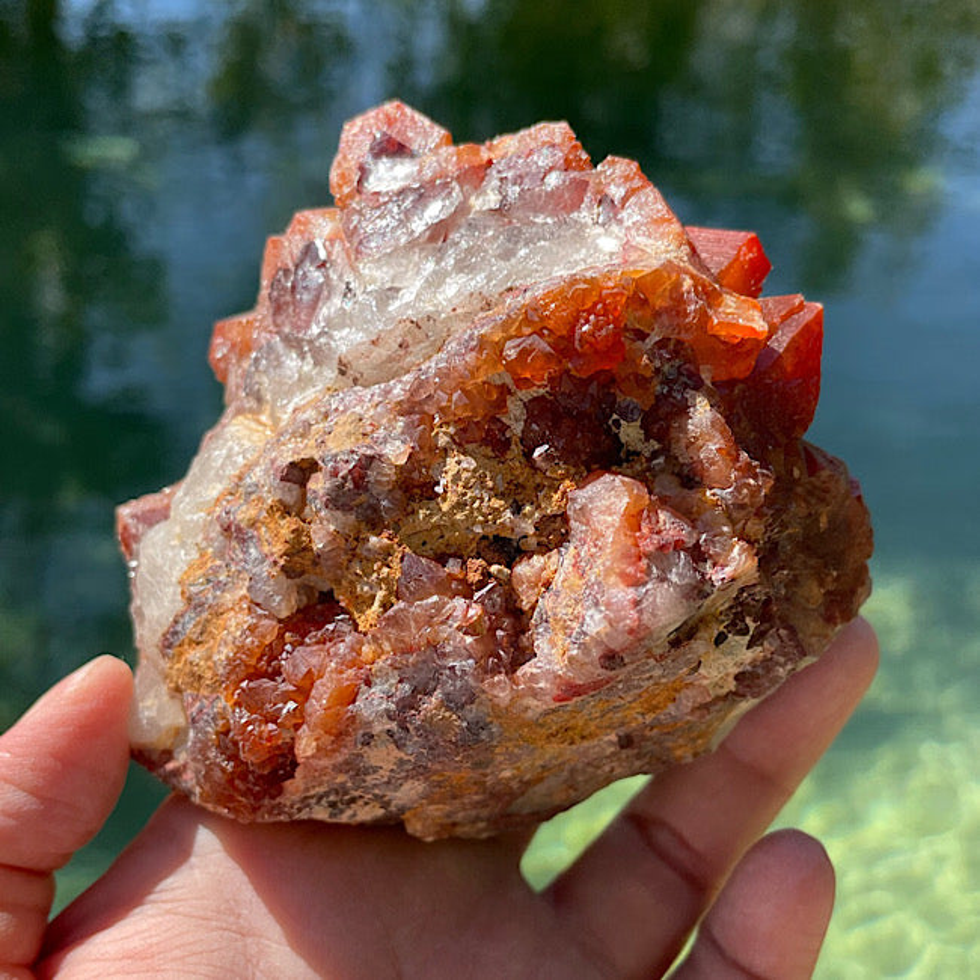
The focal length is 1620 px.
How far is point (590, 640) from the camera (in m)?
0.207
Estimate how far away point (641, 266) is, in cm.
21.3
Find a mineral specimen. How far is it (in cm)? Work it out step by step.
Position in the image: (487, 495)
Edges: (174, 784), (753, 241)
Span in the image = sqrt((753 - 174)^2 + (784 - 241)^2) = 794 px
Real span ≈ 11.0 cm
Depth = focal length * real span / span in the image = 1620 * 11.0 / 794 = 22.4 cm
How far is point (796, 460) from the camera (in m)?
0.230
